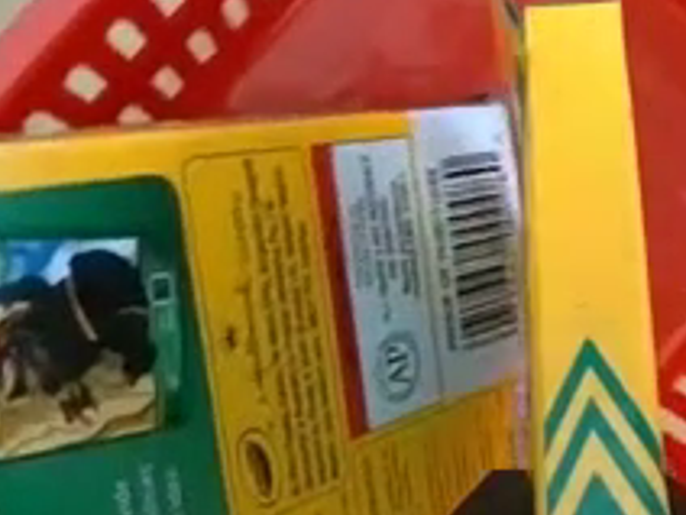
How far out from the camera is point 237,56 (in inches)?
6.47

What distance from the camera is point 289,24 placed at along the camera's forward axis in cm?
17.0

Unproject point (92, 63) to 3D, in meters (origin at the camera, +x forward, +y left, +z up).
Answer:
(0.127, 0.028, 0.022)

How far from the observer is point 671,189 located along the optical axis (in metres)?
0.18

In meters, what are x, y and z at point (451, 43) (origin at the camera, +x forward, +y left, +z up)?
(0.172, -0.018, 0.035)

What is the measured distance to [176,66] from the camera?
14.9 cm

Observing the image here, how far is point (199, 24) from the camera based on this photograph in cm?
14.5

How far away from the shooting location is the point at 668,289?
0.18 meters

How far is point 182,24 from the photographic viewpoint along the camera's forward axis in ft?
0.46

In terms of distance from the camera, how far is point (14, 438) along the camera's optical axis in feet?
0.35

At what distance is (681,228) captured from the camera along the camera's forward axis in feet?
0.58
